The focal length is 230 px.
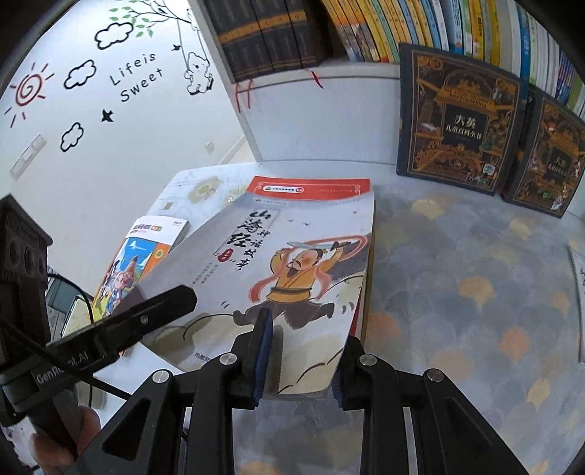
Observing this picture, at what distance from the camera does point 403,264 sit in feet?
0.838

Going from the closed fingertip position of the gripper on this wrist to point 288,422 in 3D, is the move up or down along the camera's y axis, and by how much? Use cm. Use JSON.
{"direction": "down", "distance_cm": 13.1}

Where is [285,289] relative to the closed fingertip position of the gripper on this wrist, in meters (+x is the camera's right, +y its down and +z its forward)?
(-0.008, -0.016, 0.018)

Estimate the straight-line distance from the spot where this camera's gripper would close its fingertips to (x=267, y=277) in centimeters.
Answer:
4.5

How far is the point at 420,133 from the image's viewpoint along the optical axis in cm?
26.4

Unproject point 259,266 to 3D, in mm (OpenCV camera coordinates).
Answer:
(-27, 6, 173)

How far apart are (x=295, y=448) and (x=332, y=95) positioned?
47.4cm

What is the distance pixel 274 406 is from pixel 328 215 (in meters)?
0.207

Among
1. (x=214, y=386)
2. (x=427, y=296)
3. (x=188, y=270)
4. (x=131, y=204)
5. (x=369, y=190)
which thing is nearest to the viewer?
(x=214, y=386)

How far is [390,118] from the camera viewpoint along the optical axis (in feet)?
0.951

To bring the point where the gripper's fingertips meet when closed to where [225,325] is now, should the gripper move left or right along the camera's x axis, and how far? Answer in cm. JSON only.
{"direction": "left", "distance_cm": 4.5}

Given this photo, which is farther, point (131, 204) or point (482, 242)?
point (131, 204)

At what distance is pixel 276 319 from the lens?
0.417 feet

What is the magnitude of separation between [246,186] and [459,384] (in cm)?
46.2

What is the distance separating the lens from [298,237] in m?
0.196

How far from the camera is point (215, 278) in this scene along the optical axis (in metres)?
0.163

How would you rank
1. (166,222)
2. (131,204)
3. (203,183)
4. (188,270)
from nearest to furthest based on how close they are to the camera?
(188,270)
(166,222)
(203,183)
(131,204)

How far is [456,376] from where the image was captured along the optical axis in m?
0.168

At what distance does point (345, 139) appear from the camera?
1.169 ft

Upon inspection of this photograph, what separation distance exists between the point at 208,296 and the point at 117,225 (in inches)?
54.68

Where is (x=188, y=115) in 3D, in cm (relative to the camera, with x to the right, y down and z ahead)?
(-83.7, -112.3, 135.5)

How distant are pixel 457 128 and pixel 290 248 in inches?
12.22

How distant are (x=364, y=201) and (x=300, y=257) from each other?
0.108 meters

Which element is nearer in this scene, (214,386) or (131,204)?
(214,386)

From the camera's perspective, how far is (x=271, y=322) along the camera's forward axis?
0.362 feet

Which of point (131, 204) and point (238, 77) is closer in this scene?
point (238, 77)

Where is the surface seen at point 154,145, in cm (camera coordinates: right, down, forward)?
(-96.0, -77.3, 117.0)
